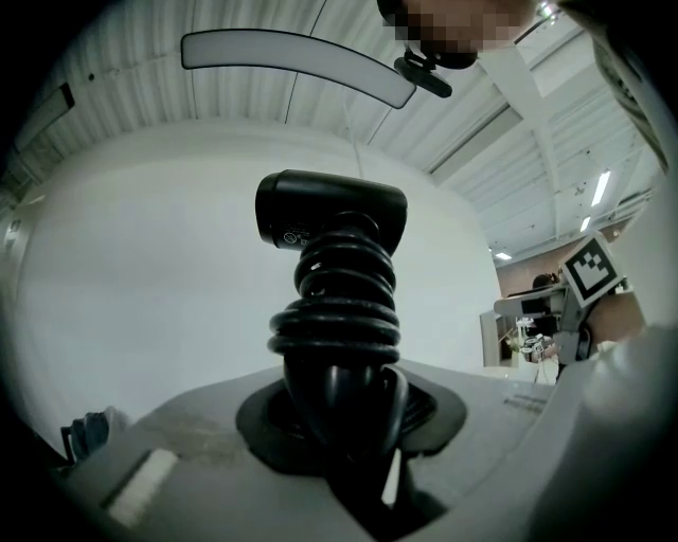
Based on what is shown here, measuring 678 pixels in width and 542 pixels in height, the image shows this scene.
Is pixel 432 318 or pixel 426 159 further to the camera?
pixel 426 159

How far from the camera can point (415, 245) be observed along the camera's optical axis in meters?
1.039

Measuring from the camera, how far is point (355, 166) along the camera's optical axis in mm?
1031

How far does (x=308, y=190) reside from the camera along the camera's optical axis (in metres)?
0.107

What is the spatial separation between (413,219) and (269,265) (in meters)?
1.041

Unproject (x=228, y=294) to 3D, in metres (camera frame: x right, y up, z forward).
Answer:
(-0.445, -0.079, 0.543)

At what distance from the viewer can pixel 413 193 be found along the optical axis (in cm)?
123.7

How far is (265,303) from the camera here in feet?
1.946

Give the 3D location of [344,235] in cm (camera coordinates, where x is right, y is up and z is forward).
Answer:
(0.1, 2.4, 9.5)

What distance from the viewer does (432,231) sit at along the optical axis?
1183mm

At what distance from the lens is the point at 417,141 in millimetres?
1112

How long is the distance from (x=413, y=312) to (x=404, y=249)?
1.316 ft

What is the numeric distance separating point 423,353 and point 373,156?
1.532m

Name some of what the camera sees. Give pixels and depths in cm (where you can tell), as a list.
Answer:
- dryer [331,213]: 11.1 cm
- cord [339,312]

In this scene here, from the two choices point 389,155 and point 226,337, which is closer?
point 226,337

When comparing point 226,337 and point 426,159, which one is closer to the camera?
point 226,337

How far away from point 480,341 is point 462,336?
0.367m

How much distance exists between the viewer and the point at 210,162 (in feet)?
2.050
